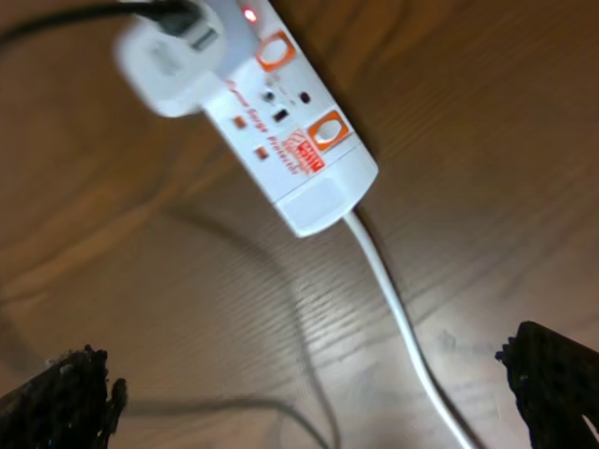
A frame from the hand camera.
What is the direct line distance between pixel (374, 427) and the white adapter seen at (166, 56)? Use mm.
304 mm
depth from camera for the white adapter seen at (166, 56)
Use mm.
201 mm
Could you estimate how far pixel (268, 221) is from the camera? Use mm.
282 mm
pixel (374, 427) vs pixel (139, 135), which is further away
pixel (374, 427)
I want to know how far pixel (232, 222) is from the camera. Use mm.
285 mm
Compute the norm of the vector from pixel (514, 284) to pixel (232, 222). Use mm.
199 mm
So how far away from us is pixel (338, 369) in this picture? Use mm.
312 mm
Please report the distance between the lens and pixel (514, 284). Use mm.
278 mm
